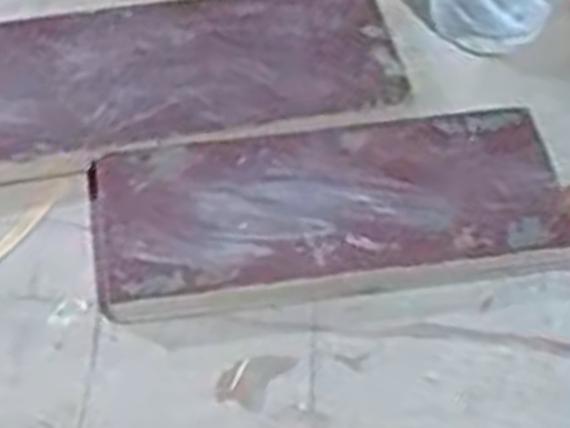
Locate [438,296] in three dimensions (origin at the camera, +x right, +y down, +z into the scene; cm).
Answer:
(7.1, 3.8, 50.7)

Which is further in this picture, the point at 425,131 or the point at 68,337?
the point at 425,131

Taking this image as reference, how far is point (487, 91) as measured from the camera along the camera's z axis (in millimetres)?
579

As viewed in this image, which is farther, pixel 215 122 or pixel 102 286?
pixel 215 122

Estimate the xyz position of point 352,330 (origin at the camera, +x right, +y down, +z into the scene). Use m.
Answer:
(0.030, 0.053, 0.495)

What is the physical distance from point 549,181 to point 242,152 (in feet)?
0.493

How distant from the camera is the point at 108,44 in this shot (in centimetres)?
56.2

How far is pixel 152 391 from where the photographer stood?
46.9 cm

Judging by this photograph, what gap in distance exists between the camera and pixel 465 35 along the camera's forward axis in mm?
594

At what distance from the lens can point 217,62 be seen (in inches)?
22.10

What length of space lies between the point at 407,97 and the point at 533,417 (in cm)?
17.4

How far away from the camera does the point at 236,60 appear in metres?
0.564

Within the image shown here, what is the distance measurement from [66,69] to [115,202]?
0.284ft

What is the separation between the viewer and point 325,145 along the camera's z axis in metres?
0.530

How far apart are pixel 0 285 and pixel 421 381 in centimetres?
19.8

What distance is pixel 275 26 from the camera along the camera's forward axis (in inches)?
23.01

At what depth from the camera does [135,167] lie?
51.6cm

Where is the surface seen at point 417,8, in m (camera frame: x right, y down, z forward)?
(0.075, -0.116, 0.611)

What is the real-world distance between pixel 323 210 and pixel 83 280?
4.56 inches

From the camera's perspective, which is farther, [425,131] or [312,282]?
[425,131]
